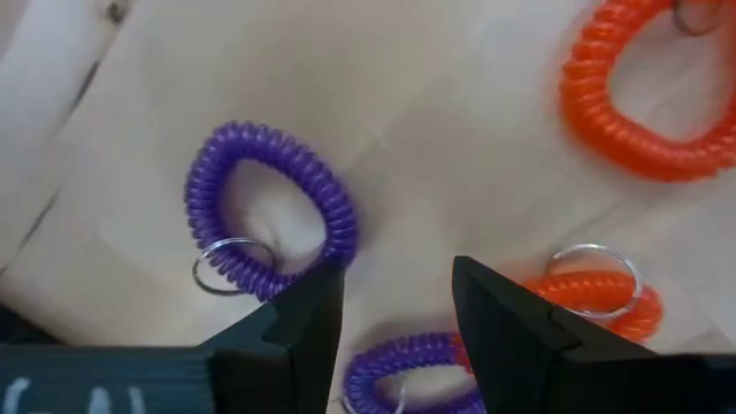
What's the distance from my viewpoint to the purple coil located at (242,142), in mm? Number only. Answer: 107
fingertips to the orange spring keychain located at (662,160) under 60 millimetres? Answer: No
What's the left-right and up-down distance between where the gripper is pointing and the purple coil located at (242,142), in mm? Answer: left by 47; up by 37
